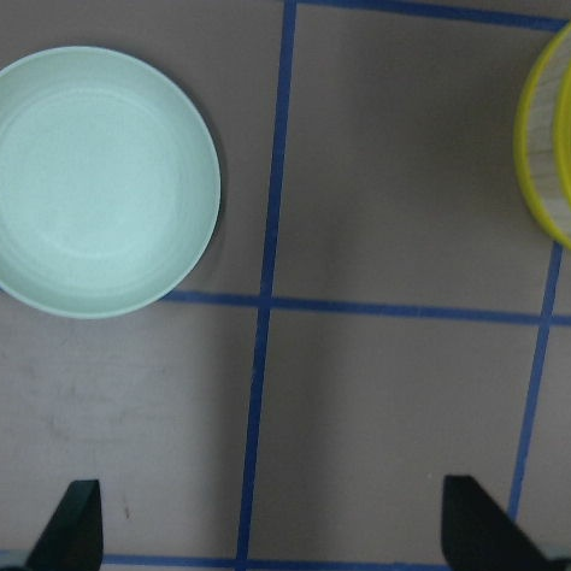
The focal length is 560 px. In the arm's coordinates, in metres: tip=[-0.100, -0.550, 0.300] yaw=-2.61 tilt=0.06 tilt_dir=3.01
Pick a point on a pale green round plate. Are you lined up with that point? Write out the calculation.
Pale green round plate: at (83, 163)
Spot straight below the gripper: (223, 308)
Error right in the picture ~ -0.107 m
Error up in the picture ~ 0.118 m
Picture right, in the arm's axes = (cos(yaw), sin(yaw)) = (cos(-2.61), sin(-2.61)) = (-0.862, -0.507)
Picture up, in the arm's axes = (-sin(yaw), cos(yaw)) = (0.507, -0.862)
Move = error right * picture right + error up * picture up = -0.107 * (-0.862, -0.507) + 0.118 * (0.507, -0.862) = (0.152, -0.047) m
Goal = tip + move = (-0.100, -0.550) + (0.152, -0.047) = (0.052, -0.597) m
Length of the move = sqrt(0.152**2 + (-0.047)**2) = 0.159 m
Lined up (within 0.02 m)? 0.159 >= 0.02, so no
